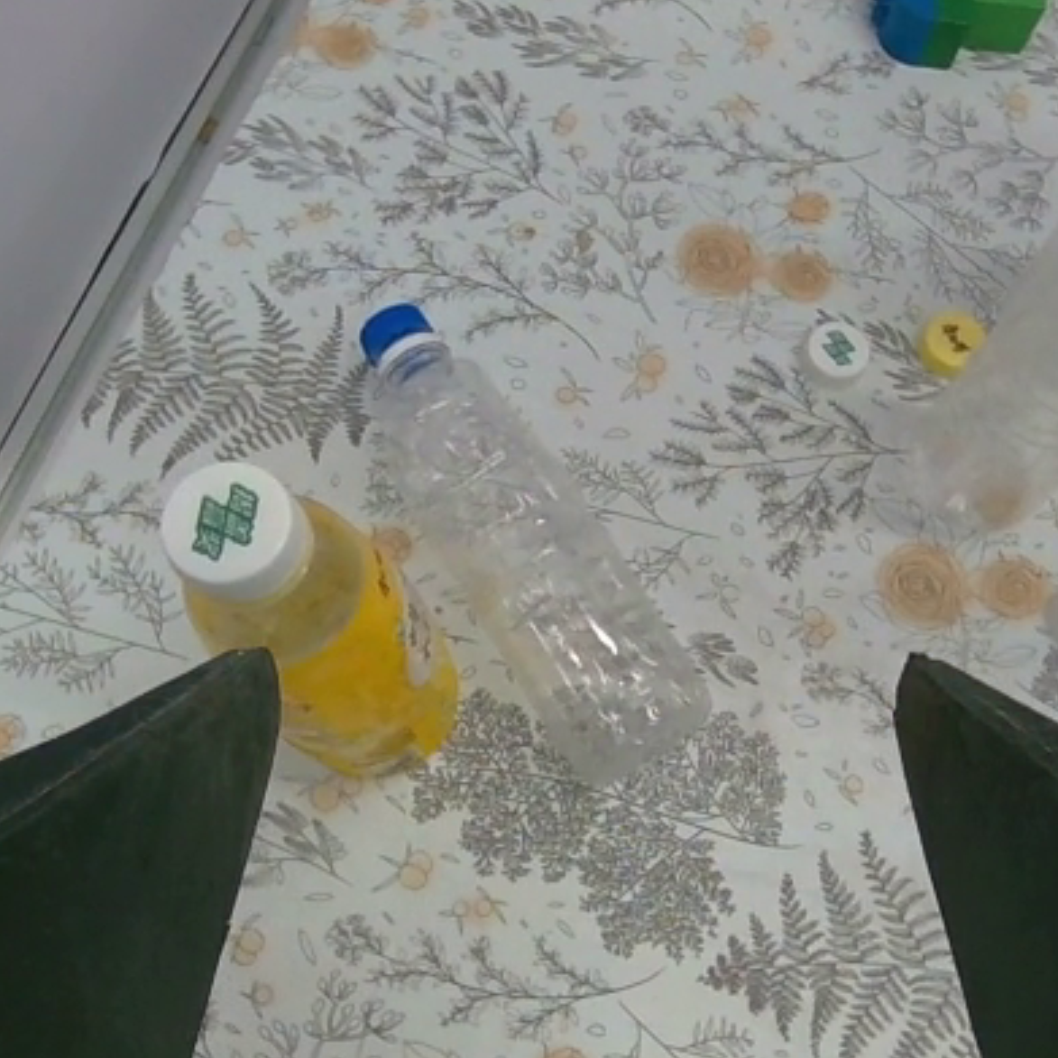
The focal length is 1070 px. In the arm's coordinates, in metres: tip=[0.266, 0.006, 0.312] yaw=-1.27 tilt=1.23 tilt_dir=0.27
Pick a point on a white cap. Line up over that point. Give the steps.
White cap: pixel (231, 523)
Where the gripper would land: (533, 850)
Error right in the picture ≈ -0.073 m
Error up in the picture ≈ 0.051 m
Picture right, in the arm's axes = (cos(yaw), sin(yaw)) = (cos(-1.27), sin(-1.27)) = (0.296, -0.955)
Picture up, in the arm's axes = (-sin(yaw), cos(yaw)) = (0.955, 0.296)
Move = error right × picture right + error up × picture up = -0.073 × (0.296, -0.955) + 0.051 × (0.955, 0.296) = (0.027, 0.085) m
Goal = tip + move = (0.266, 0.006) + (0.027, 0.085) = (0.293, 0.091) m
Distance to move = √(0.027² + 0.085²) = 0.089 m
Already lined up (within 0.02 m)? 0.089 ≥ 0.02, so no
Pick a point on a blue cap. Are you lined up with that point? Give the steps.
Blue cap: pixel (396, 334)
Where the gripper would land: (533, 850)
Error right in the picture ≈ -0.064 m
Error up in the picture ≈ 0.203 m
Picture right, in the arm's axes = (cos(yaw), sin(yaw)) = (cos(-1.27), sin(-1.27)) = (0.296, -0.955)
Picture up, in the arm's axes = (-sin(yaw), cos(yaw)) = (0.955, 0.296)
Move = error right × picture right + error up × picture up = -0.064 × (0.296, -0.955) + 0.203 × (0.955, 0.296) = (0.175, 0.121) m
Goal = tip + move = (0.266, 0.006) + (0.175, 0.121) = (0.441, 0.127) m
Distance to move = √(0.175² + 0.121²) = 0.213 m
Lined up (within 0.02 m)? 0.213 ≥ 0.02, so no
